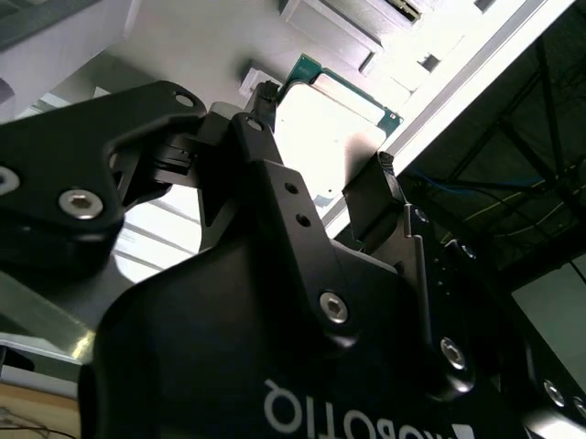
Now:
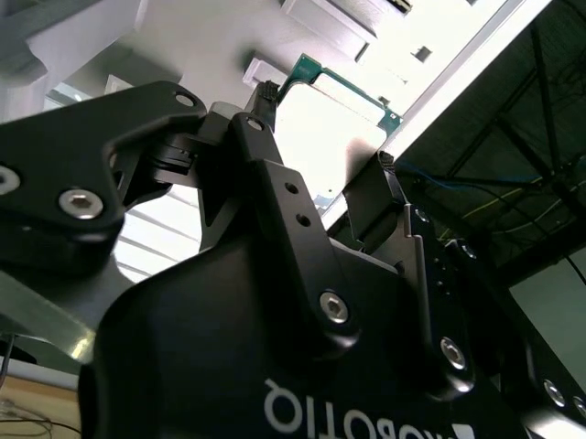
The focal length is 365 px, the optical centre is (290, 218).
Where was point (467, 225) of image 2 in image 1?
[468, 228]
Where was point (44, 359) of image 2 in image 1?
[42, 366]
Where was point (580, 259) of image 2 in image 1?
[583, 263]
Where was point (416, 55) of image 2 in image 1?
[422, 63]
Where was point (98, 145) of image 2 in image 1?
on the gripper
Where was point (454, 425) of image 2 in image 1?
on the gripper
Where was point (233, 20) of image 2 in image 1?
[228, 28]
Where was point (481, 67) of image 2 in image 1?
[491, 77]
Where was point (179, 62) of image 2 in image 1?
[171, 72]
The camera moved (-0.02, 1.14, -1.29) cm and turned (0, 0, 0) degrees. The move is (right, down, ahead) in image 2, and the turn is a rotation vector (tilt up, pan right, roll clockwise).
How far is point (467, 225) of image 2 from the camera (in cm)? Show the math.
In image 1: (468, 228)
Lens distortion: small
Corrected for the turn = (468, 228) rotated by (0, 0, 0) degrees = (468, 228)
Parallax in y = 228 - 225 = 3 px, too small to triangulate
Depth by eye: about 140.7 cm
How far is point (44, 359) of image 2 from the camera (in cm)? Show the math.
In image 1: (42, 366)
Lens distortion: small
Corrected for the turn = (42, 366) rotated by (0, 0, 0) degrees = (42, 366)
Parallax in y = 366 - 359 = 7 px, too small to triangulate
Depth by eye: about 94.1 cm
